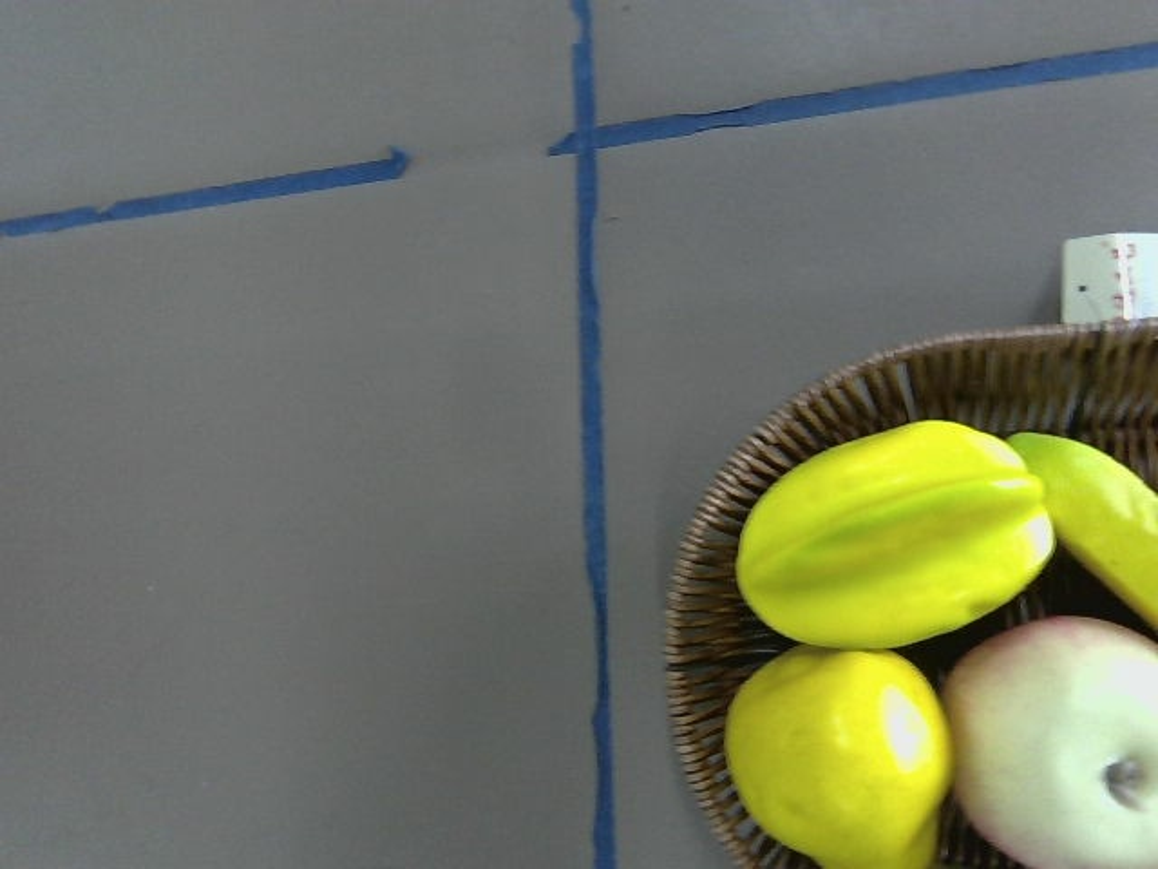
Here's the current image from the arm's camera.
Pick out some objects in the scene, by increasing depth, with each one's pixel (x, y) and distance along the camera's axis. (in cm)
pink apple: [1053, 721]; 24.5 cm
yellow lemon: [844, 757]; 25.5 cm
brown wicker basket: [1095, 384]; 29.4 cm
white box: [1111, 276]; 31.2 cm

